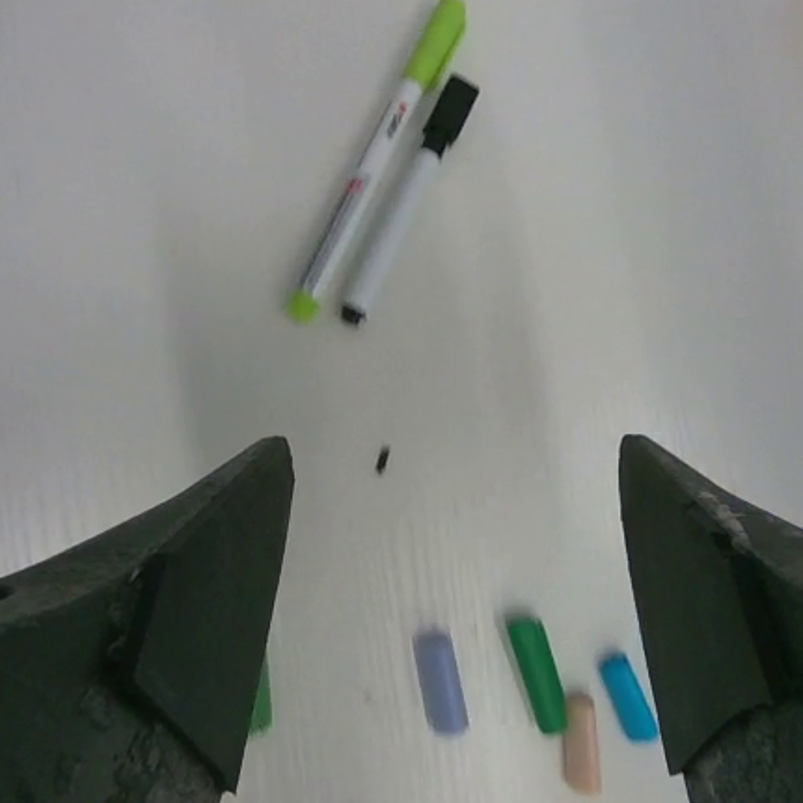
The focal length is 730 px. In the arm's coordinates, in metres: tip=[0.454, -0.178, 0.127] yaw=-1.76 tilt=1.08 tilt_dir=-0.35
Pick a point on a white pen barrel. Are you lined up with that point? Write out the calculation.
White pen barrel: pixel (375, 265)
Going straight down, the gripper lands at: (361, 468)
Gap right in the picture ~ 0.002 m
Gap up in the picture ~ 0.071 m
Picture right, in the arm's axes = (cos(yaw), sin(yaw)) = (cos(-1.76), sin(-1.76)) = (-0.188, -0.982)
Picture up, in the arm's axes = (-sin(yaw), cos(yaw)) = (0.982, -0.188)
Move = gap right * picture right + gap up * picture up = 0.002 * (-0.188, -0.982) + 0.071 * (0.982, -0.188) = (0.069, -0.015) m
Target = tip + move = (0.454, -0.178) + (0.069, -0.015) = (0.523, -0.193) m
Distance to move = sqrt(0.069**2 + (-0.015)**2) = 0.071 m
Lined up (within 0.02 m)? 0.071 >= 0.02, so no
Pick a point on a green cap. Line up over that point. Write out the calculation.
Green cap: pixel (429, 60)
Going straight down, the gripper lands at: (361, 468)
Gap right in the picture ~ 0.020 m
Gap up in the picture ~ 0.151 m
Picture right, in the arm's axes = (cos(yaw), sin(yaw)) = (cos(-1.76), sin(-1.76)) = (-0.188, -0.982)
Picture up, in the arm's axes = (-sin(yaw), cos(yaw)) = (0.982, -0.188)
Move = gap right * picture right + gap up * picture up = 0.020 * (-0.188, -0.982) + 0.151 * (0.982, -0.188) = (0.145, -0.048) m
Target = tip + move = (0.454, -0.178) + (0.145, -0.048) = (0.599, -0.226) m
Distance to move = sqrt(0.145**2 + (-0.048)**2) = 0.153 m
Already lined up (within 0.02 m)? 0.153 >= 0.02, so no
